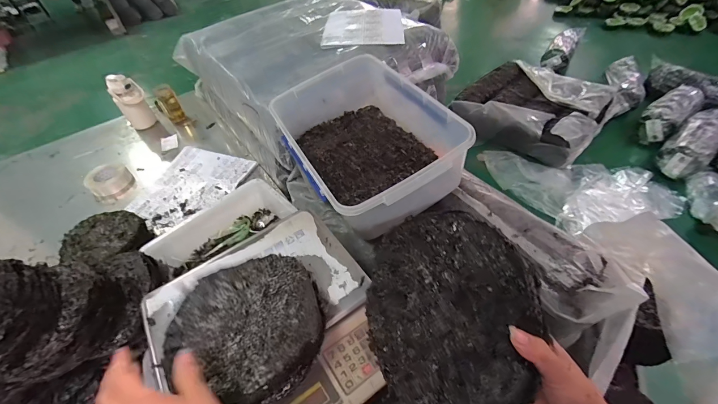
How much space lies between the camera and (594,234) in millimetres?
757

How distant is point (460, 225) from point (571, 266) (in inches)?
15.04

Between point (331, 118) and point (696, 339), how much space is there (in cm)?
94.6

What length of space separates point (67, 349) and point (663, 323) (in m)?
1.161

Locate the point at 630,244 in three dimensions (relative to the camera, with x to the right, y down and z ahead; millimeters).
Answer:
(596, 93, 703)

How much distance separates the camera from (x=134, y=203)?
1052 millimetres

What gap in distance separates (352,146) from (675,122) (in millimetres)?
2109

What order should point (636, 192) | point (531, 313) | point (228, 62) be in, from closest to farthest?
point (531, 313), point (228, 62), point (636, 192)

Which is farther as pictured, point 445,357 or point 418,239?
point 418,239

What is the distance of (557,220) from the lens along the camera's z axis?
1620 mm

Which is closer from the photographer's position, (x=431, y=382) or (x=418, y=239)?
(x=431, y=382)

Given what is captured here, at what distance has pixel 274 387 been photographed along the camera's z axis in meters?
0.374

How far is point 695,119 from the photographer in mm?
1781

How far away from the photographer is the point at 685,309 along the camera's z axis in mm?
658

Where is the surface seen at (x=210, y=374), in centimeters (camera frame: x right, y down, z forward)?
(-17.7, 20.6, 38.2)

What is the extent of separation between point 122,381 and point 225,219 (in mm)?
640

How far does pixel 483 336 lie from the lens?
31.7cm

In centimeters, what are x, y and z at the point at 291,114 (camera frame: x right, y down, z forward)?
(-17.0, -22.3, 81.3)

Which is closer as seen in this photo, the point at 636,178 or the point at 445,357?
the point at 445,357

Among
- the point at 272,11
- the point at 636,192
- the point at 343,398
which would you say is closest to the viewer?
the point at 343,398

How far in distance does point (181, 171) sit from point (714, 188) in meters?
2.510

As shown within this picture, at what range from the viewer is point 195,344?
0.410m

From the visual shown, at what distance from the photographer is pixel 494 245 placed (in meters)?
0.335
